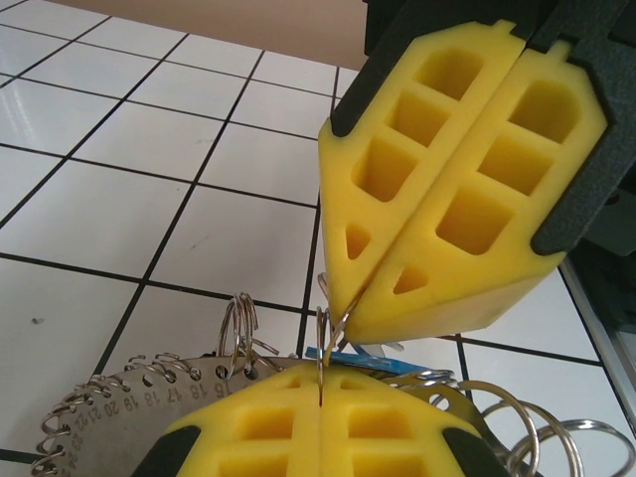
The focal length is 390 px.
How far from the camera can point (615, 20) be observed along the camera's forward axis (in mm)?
70

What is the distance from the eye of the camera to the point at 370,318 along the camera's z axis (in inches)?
2.81

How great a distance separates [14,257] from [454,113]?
26.4 centimetres

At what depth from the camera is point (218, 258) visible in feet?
0.857

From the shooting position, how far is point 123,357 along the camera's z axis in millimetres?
204

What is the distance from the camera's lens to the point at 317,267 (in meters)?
0.271

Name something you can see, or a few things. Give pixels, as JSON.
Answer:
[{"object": "bluish key tag", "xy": [370, 361]}, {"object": "keyring", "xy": [105, 391]}]

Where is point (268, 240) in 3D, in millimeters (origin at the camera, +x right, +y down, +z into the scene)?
(-34, 0, 280)

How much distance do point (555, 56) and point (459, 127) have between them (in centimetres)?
2.2

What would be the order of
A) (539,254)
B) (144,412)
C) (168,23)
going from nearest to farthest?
1. (539,254)
2. (144,412)
3. (168,23)

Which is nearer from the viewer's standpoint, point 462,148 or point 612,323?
point 462,148

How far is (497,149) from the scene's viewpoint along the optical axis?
0.239ft

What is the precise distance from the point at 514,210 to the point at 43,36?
0.545m

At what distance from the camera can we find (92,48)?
0.435m

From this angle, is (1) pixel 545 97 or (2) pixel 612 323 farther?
(2) pixel 612 323

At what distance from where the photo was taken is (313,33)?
54.6 cm

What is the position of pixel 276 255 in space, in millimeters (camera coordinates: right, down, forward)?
(-27, 10, 272)

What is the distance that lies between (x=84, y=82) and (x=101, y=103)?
45mm
